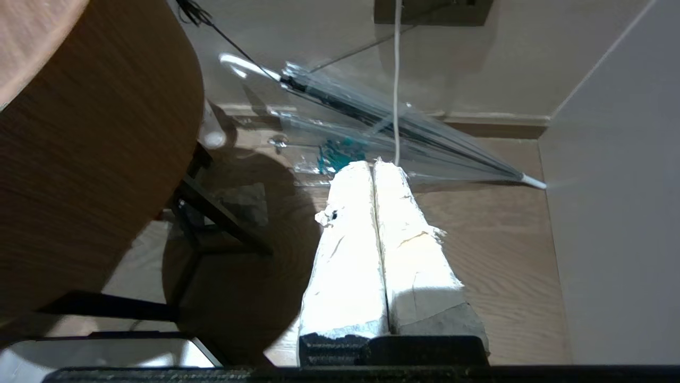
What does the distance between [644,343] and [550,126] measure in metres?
0.461

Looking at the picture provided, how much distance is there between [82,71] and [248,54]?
1.582 ft

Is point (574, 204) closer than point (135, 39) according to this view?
No

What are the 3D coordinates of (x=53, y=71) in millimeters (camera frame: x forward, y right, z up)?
(186, -159, 69)

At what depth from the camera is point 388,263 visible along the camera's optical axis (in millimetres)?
81

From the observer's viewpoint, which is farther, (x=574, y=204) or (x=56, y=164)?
(x=574, y=204)

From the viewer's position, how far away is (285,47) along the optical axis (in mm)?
620

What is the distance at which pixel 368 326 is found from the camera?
68mm

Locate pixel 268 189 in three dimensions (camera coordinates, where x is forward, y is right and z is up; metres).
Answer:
(0.810, -0.173, 0.012)

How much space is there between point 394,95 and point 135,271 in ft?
2.240

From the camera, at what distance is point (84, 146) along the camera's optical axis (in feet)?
0.726

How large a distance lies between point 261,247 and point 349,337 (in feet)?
2.119

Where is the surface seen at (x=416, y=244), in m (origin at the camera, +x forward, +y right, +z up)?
(0.084, 0.018, -0.012)

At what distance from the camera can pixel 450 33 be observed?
1.856 ft

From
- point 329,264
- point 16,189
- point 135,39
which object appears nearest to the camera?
point 329,264

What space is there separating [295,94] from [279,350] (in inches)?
20.57

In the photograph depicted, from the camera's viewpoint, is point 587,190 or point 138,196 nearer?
point 138,196

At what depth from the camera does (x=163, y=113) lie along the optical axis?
0.283 meters

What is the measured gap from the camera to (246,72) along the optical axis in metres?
0.689

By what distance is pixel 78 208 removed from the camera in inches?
9.46

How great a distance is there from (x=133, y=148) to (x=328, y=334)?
25.6cm

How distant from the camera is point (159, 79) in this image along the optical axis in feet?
0.891

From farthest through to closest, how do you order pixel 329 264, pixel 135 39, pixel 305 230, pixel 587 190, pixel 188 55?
1. pixel 305 230
2. pixel 587 190
3. pixel 188 55
4. pixel 135 39
5. pixel 329 264
